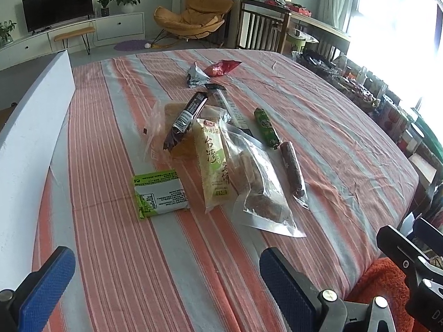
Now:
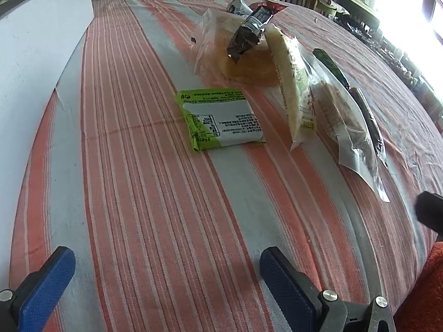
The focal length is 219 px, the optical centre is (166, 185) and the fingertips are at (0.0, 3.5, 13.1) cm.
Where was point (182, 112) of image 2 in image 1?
[135, 192]
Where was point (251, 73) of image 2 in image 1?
[189, 152]
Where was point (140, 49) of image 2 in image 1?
[110, 130]
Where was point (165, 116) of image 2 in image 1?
[124, 194]
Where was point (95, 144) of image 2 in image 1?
[81, 213]
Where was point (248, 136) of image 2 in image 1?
[177, 205]
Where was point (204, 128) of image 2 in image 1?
[146, 203]
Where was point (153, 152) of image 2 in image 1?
[116, 219]
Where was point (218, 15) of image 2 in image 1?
[166, 103]
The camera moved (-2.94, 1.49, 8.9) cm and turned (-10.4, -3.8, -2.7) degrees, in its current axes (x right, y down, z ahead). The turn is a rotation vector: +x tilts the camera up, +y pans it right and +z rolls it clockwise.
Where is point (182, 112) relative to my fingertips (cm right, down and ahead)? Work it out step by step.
In image 1: (135, 192)
Lens distortion: too large to triangulate
Depth by eye ≈ 14.8 cm
Right of the camera ≈ 1.2 cm
Down from the camera ≈ -5.1 cm
Offset = (right, down, depth) - fingertips = (1.2, -5.1, 14.8) - (0.0, 3.5, 13.1) = (1.2, -8.6, 1.7) cm
Between the fingers? no
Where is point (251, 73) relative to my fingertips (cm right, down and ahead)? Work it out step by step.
In image 1: (189, 152)
Lens distortion: too large to triangulate
Depth by eye ≈ 17.2 cm
Right of the camera ≈ 7.9 cm
Down from the camera ≈ -10.4 cm
Offset = (right, down, depth) - fingertips = (7.9, -10.4, 17.2) - (0.0, 3.5, 13.1) = (7.9, -13.9, 4.1) cm
Between the fingers? no
